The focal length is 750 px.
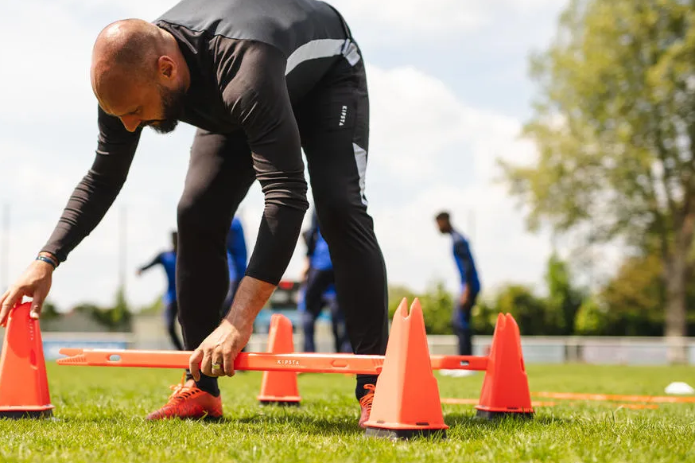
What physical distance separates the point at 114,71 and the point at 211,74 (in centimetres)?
47

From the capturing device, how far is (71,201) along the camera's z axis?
11.9 ft

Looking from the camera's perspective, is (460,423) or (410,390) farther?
(460,423)

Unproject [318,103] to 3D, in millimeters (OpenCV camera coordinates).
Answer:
(-136, -593, 3489)

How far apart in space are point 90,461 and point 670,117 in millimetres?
29450

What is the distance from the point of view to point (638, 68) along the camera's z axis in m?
28.6

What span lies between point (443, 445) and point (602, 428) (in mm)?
974

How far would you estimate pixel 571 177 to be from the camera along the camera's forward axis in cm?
3035

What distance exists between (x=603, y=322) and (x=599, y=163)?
672 centimetres

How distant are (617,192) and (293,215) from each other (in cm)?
2951

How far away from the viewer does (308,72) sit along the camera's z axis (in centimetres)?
328

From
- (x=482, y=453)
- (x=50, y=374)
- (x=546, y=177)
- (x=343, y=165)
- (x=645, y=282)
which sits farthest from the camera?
(x=645, y=282)

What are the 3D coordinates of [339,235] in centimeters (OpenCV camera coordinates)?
(-4, 2, 334)

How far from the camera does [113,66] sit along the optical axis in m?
2.81

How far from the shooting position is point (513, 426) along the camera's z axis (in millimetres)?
3254

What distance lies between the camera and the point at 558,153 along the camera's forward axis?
30006mm

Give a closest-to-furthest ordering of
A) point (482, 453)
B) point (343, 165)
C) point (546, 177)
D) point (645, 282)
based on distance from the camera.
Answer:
point (482, 453), point (343, 165), point (546, 177), point (645, 282)

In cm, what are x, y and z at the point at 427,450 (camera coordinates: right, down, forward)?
(26, 73, 250)

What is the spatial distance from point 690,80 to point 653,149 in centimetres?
288

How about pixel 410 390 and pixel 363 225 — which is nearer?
pixel 410 390

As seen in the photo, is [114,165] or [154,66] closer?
[154,66]

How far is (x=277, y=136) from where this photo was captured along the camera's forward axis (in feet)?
9.45

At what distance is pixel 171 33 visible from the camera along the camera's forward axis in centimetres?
311
